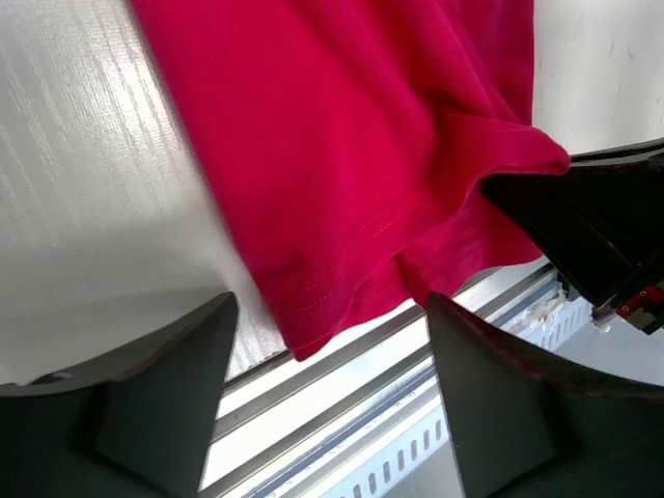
I need the approach-axis distance from the fingertips to the cloth located at (347, 121). Tell me briefly. About 5.4 centimeters along the axis.
Left/right offset of the cloth located at (347, 121) with respect to the end effector? Tell me briefly. Roughly 0.6 centimeters right.
